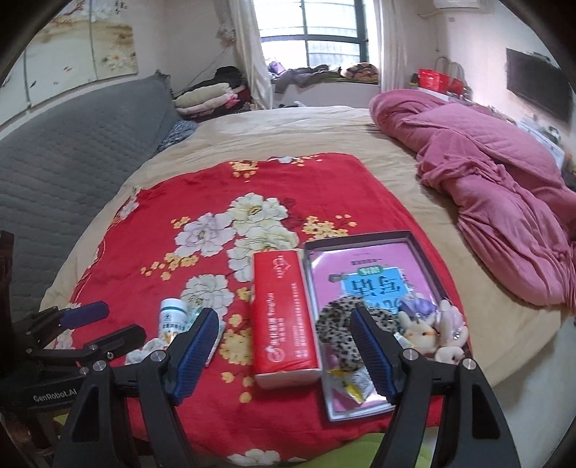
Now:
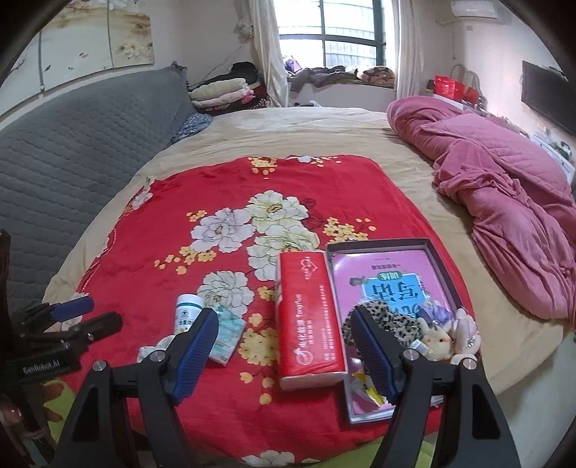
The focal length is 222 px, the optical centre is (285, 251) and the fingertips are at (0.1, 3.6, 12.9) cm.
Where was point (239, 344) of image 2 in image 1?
[220, 345]
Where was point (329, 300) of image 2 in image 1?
[301, 298]
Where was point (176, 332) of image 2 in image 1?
[161, 334]
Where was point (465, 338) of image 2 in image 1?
[450, 330]
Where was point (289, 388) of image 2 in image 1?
[268, 386]
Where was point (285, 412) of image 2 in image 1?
[266, 410]
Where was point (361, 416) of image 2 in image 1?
[343, 413]
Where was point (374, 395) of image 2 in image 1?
[354, 393]
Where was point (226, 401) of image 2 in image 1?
[209, 401]
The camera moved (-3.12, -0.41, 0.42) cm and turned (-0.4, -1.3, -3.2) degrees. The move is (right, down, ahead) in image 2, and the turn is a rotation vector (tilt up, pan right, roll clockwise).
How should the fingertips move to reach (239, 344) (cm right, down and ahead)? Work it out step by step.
Same point in image 1: (220, 345)
Lens distortion: too large to triangulate
Estimated depth ≈ 30.9 cm
Right of the camera ≈ -7.0 cm
Down from the camera ≈ 14.0 cm
Offset = (right, down, depth) - fingertips = (-7.0, 14.0, 30.9) - (0.1, 3.6, 12.9) = (-7.1, 10.4, 18.0) cm
Between the fingers? no
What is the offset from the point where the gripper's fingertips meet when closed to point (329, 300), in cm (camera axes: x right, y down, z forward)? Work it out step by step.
Same point in image 1: (301, 298)
Lens distortion: small
With the camera's turn undone = (301, 298) rotated by (0.4, 1.3, 3.2) degrees = (303, 297)
Disparity in x = 303 - 329 = -26 px
Pixels from centre = 303 - 285 = 18 px
Depth = (focal length × move right - pixels from centre × move ahead) / disparity = (222 × (-3.12) - 18 × 0.42) / (-26) = (-692.64 - 7.56) / (-26) = -700.2 / (-26) = 26.9 cm
Right of the camera ≈ 5.5 cm
Down from the camera ≈ 6.1 cm
Offset = (right, down, depth) - fingertips = (5.5, 6.1, 26.9) - (0.1, 3.6, 12.9) = (5.4, 2.5, 14.0) cm
Between the fingers? no
